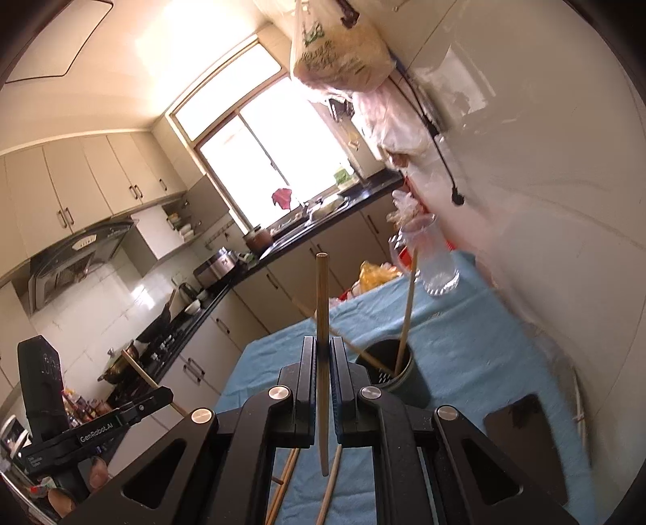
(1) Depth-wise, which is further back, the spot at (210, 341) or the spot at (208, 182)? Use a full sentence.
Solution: Of the two, the spot at (210, 341) and the spot at (208, 182), the farther is the spot at (208, 182).
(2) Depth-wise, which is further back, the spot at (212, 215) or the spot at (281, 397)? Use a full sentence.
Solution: Of the two, the spot at (212, 215) and the spot at (281, 397), the farther is the spot at (212, 215).
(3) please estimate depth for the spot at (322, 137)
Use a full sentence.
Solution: The distance from the camera to the spot at (322, 137) comes out to 5.9 ft.
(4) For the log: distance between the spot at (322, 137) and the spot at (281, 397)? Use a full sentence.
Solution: The spot at (322, 137) and the spot at (281, 397) are 6.9 ft apart.
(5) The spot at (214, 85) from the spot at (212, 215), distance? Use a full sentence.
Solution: distance from the spot at (214, 85) to the spot at (212, 215) is roughly 4.3 ft
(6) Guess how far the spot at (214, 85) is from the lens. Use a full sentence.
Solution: In camera coordinates, the spot at (214, 85) has a depth of 5.4 ft.
